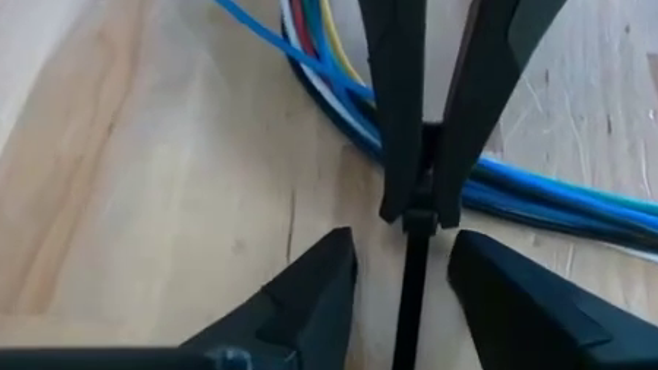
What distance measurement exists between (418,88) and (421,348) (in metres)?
0.056

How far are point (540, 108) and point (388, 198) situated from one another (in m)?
0.055

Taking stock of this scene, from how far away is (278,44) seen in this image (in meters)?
0.139

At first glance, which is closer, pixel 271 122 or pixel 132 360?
pixel 132 360

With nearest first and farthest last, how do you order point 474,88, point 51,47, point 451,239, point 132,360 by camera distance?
point 132,360, point 474,88, point 451,239, point 51,47

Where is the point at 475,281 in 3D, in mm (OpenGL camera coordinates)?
(29, -19, -92)

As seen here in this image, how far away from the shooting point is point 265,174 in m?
0.125

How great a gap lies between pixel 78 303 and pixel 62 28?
88 mm

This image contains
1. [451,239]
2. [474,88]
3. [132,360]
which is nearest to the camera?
[132,360]

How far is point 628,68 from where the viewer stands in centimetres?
12.8

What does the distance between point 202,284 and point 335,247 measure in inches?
1.51

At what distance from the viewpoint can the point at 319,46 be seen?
5.47 inches

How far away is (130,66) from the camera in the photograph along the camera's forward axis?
14.4cm

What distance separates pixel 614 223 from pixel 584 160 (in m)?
0.018

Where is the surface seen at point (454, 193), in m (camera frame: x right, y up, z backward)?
(0.027, -0.002, -0.100)

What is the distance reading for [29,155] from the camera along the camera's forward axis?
0.439 ft

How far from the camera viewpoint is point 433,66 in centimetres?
13.4

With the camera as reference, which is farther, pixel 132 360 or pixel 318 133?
pixel 318 133

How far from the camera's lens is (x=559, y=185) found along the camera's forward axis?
11.3cm

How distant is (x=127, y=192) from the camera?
126mm

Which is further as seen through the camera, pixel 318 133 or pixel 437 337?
pixel 318 133

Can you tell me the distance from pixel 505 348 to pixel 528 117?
7.0 cm

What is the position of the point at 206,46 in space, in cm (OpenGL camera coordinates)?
(-3.6, 4.2, -14.5)
